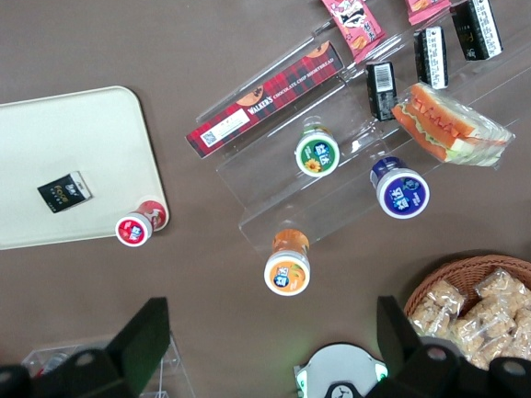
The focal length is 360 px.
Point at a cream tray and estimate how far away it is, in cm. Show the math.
Position in the image: (83, 142)
Opposite edges: (64, 95), (84, 239)
Span in the image = sqrt((84 - 64)^2 + (239 - 95)^2) = 145 px
Physical span ≈ 27.3 cm
Distance from the camera = focal length * physical span / span in the image = 360 * 27.3 / 145 = 67.8 cm
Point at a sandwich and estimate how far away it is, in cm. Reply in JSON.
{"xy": [450, 126], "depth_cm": 35.5}
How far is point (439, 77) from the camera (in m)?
0.43
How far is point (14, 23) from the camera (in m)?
0.57
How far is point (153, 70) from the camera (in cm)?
58.5
